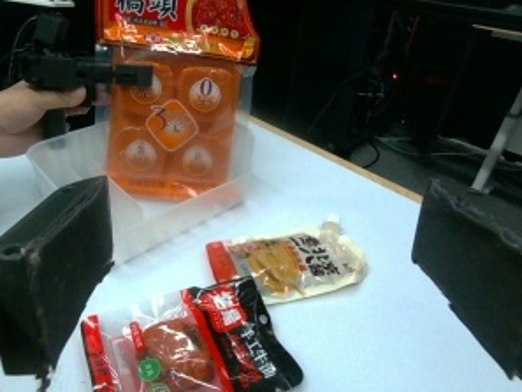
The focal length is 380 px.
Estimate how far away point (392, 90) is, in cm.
198.2
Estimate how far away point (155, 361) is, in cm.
28.5
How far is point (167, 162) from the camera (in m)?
0.469
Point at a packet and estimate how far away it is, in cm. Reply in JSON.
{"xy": [190, 341], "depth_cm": 30.2}
